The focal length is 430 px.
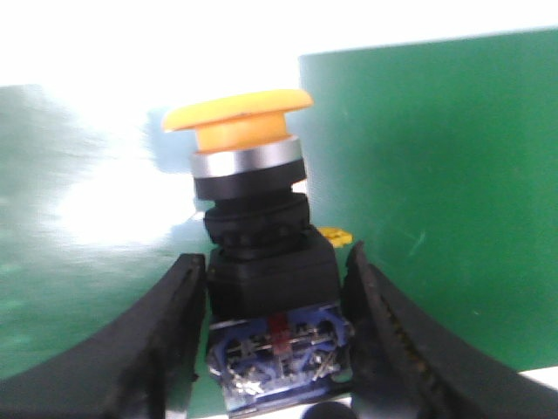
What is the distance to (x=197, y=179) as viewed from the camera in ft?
0.38

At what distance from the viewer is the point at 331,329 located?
0.383ft

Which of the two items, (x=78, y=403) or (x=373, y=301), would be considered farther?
(x=373, y=301)

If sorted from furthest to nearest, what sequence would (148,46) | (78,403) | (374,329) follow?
(148,46)
(374,329)
(78,403)

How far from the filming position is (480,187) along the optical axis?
0.19 m

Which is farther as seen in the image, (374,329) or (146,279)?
(146,279)

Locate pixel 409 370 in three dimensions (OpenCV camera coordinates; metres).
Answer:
(0.023, 0.032, 0.078)

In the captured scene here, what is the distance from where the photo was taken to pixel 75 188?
0.18 meters

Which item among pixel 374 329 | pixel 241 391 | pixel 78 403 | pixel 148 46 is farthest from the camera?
pixel 148 46

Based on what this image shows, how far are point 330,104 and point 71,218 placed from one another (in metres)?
0.12

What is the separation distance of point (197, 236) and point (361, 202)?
7.2 cm

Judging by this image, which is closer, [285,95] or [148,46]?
[285,95]

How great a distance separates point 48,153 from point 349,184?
12.5 cm

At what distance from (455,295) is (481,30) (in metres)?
0.12

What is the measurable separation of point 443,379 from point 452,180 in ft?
0.45

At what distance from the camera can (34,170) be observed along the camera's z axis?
0.574 ft

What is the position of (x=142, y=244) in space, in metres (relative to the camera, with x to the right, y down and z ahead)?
(-0.058, 0.023, 0.180)

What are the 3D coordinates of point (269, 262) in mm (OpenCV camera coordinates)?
(-3, 19, 112)

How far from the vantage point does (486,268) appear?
7.58 inches

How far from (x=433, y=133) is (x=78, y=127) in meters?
0.15

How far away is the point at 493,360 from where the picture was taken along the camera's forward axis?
0.242 feet

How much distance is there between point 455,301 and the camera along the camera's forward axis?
19.2 centimetres

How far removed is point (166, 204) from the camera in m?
0.18
